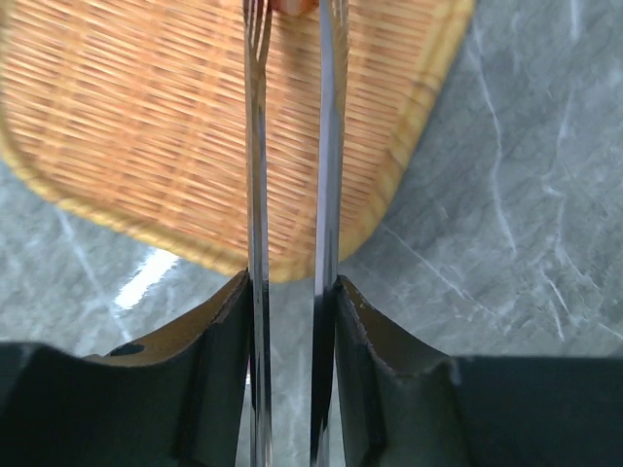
the point at (246, 365) camera depth ... 12.5 cm
far object the point at (509, 76) vs the point at (51, 430) ... the point at (509, 76)
Euclidean distance the point at (51, 430) to the point at (244, 207) ... 15.1 cm
